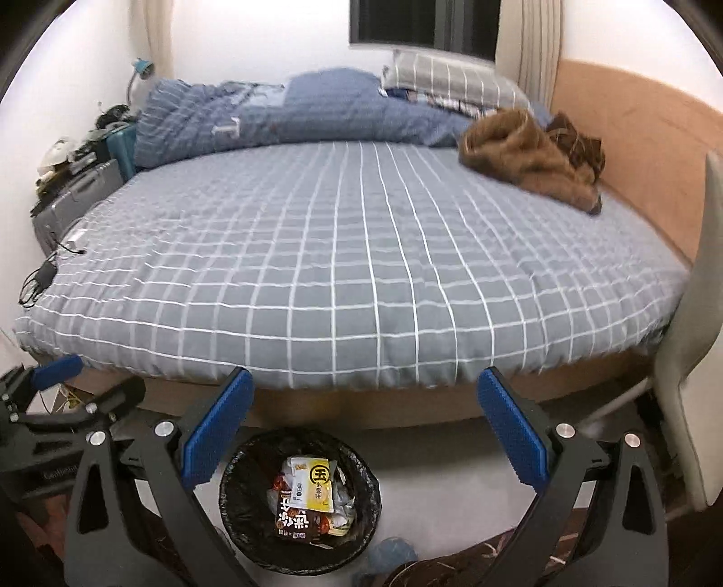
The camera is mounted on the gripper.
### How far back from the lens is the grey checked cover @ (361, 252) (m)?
0.396 m

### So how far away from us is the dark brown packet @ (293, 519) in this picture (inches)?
16.2 in

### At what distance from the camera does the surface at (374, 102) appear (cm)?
86.6 cm

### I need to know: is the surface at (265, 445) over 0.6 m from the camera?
nope

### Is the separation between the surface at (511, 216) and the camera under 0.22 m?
nope

